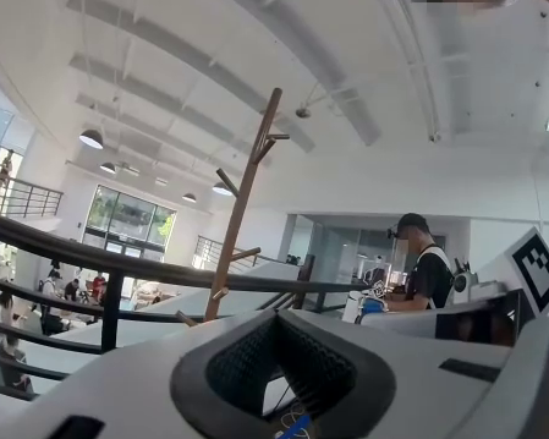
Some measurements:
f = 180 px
The depth of the spot at (313, 73) is 2.05 m.
The spot at (286, 130) appears at a camera distance of 3.63 m.
Looking through the camera, the spot at (228, 97) is about 3.10 m away.
Measured from the camera, the spot at (174, 94) is 3.20 m away.
